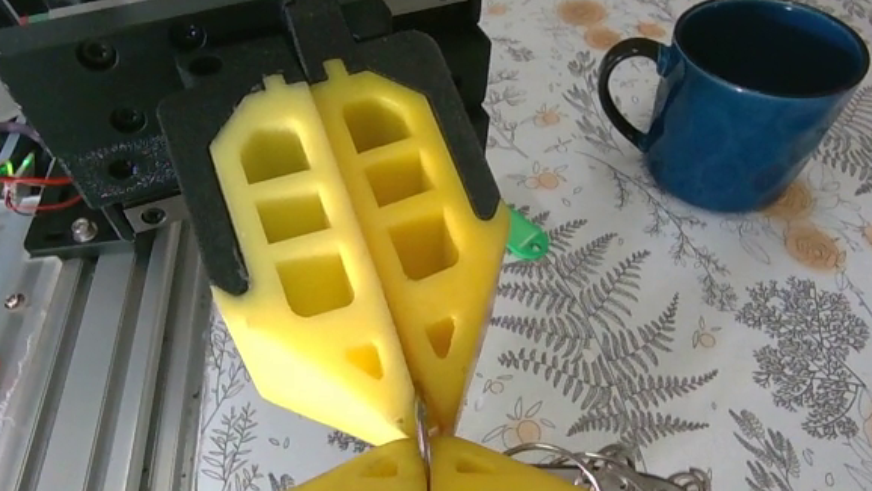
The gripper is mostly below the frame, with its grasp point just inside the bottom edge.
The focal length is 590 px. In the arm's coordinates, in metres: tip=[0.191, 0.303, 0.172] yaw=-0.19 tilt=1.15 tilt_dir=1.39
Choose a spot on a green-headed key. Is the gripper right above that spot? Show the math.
Green-headed key: at (524, 239)
Going straight down, the gripper lands at: (426, 467)
Error right in the image ≈ 0.055 m
Error up in the image ≈ 0.176 m
Image right, in the arm's axes = (cos(yaw), sin(yaw)) = (cos(-0.19), sin(-0.19)) = (0.982, -0.189)
Image up, in the arm's axes = (-sin(yaw), cos(yaw)) = (0.189, 0.982)
Move = error right · image right + error up · image up = 0.055 · (0.982, -0.189) + 0.176 · (0.189, 0.982) = (0.087, 0.162) m
New position = tip + move = (0.191, 0.303) + (0.087, 0.162) = (0.278, 0.465) m
Distance to move = √(0.087² + 0.162²) = 0.184 m
Lined up (within 0.02 m)? 0.184 ≥ 0.02, so no
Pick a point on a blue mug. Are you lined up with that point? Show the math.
Blue mug: at (747, 100)
Going straight down, the gripper lands at: (426, 467)
Error right in the image ≈ 0.148 m
Error up in the image ≈ 0.187 m
Image right, in the arm's axes = (cos(yaw), sin(yaw)) = (cos(-0.19), sin(-0.19)) = (0.982, -0.189)
Image up, in the arm's axes = (-sin(yaw), cos(yaw)) = (0.189, 0.982)
Move = error right · image right + error up · image up = 0.148 · (0.982, -0.189) + 0.187 · (0.189, 0.982) = (0.181, 0.156) m
New position = tip + move = (0.191, 0.303) + (0.181, 0.156) = (0.372, 0.459) m
Distance to move = √(0.181² + 0.156²) = 0.239 m
Lined up (within 0.02 m)? 0.239 ≥ 0.02, so no
